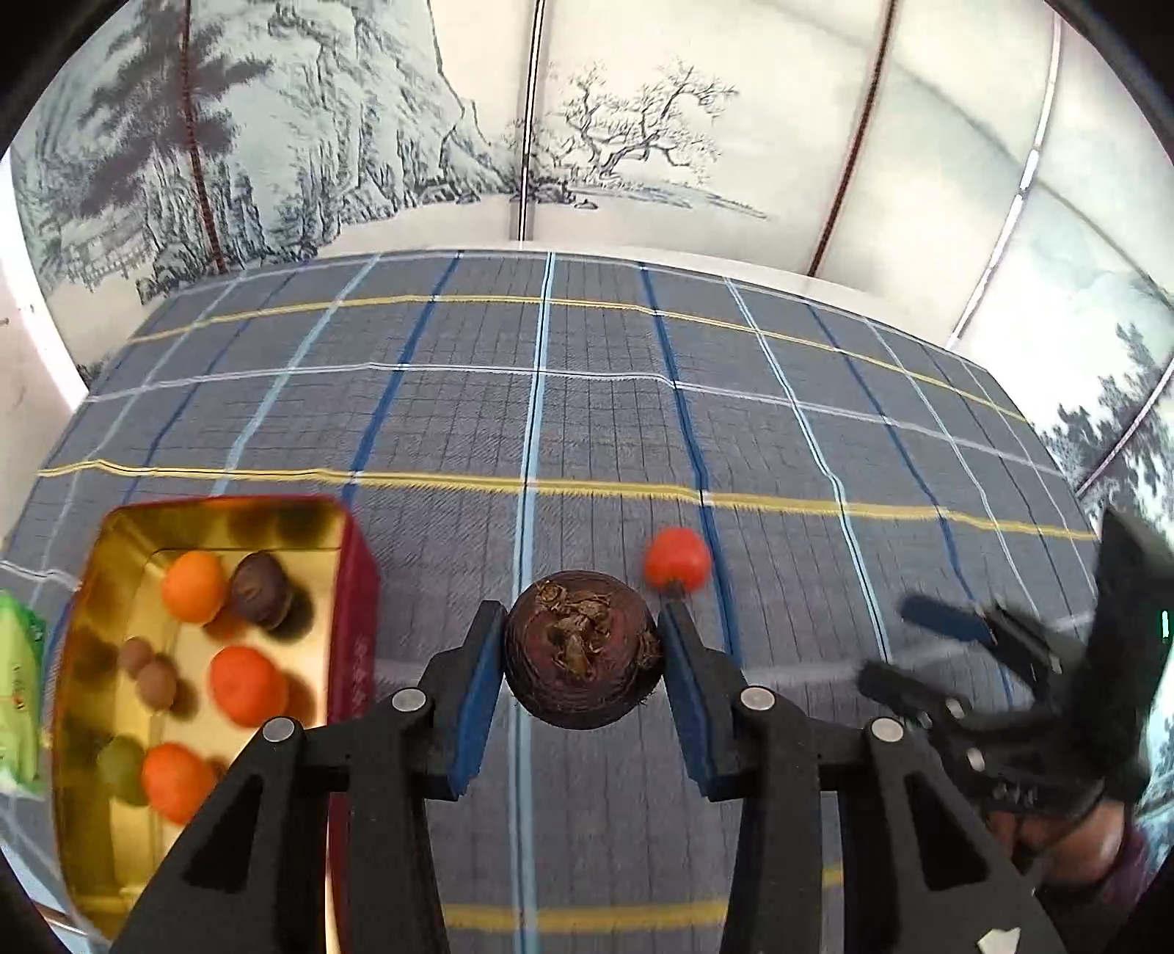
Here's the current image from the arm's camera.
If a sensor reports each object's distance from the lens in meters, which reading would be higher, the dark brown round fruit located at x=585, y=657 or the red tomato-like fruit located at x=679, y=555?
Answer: The red tomato-like fruit.
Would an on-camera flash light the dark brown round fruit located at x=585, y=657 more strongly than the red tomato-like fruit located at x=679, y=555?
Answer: Yes.
